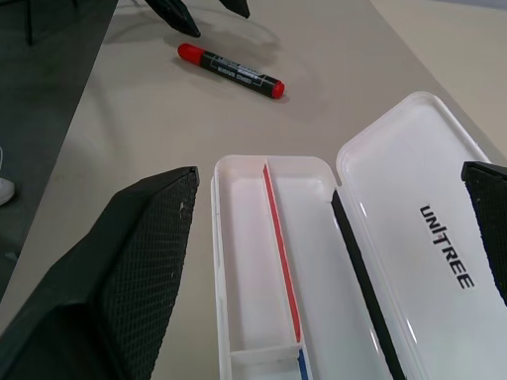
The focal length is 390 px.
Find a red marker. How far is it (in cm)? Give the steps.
Location: (271, 87)
Edges: (178, 48), (282, 92)
Apparent span = √((282 − 178)² + (92 − 48)²) = 113 px
Actual span ≈ 11.7 cm
Depth = focal length × actual span / apparent span = 390 × 11.7 / 113 = 40.4 cm
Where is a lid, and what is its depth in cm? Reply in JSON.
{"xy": [415, 233], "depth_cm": 22.1}
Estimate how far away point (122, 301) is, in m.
0.060
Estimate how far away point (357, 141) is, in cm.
27.2
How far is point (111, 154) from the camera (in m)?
0.291
